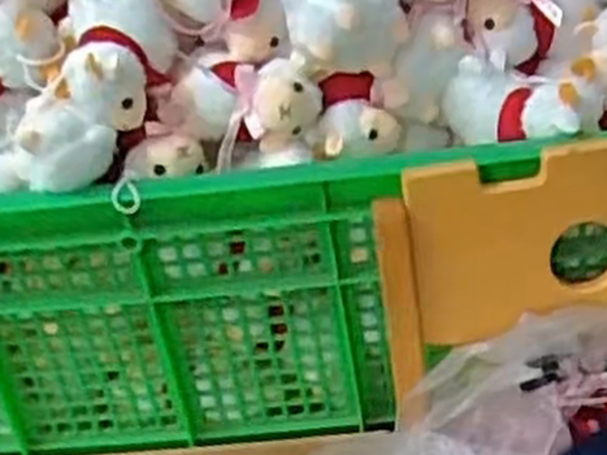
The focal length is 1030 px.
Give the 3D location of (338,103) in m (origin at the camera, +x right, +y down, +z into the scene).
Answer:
(0.026, -0.089, 0.736)

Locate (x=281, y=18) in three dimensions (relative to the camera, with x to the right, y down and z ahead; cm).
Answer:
(-1.5, -15.1, 75.1)

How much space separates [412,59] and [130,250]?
0.796 ft

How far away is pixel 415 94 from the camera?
742mm

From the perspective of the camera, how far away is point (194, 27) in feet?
2.48

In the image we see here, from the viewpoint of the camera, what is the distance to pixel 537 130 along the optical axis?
2.296 ft

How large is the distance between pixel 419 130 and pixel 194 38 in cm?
17.8

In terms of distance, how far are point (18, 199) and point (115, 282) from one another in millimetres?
97

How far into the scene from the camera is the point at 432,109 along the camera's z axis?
75.0 cm

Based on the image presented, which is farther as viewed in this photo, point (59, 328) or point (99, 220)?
point (59, 328)

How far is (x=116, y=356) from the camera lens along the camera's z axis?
825 mm

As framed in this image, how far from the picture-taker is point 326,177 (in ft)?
2.32

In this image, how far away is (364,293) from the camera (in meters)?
0.78

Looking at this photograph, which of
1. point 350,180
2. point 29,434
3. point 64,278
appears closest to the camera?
point 350,180

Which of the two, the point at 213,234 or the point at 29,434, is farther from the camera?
the point at 29,434

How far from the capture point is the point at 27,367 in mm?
836

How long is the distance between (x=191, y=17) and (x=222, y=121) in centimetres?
8.0

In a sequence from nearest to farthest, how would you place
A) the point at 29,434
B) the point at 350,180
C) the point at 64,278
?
the point at 350,180 → the point at 64,278 → the point at 29,434

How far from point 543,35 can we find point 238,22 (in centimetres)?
22.3

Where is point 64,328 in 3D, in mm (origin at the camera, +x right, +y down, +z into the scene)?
(-182, 78, 812)

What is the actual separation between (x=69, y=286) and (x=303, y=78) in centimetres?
23.6

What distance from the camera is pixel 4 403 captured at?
0.85m

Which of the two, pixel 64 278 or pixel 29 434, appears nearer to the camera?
pixel 64 278
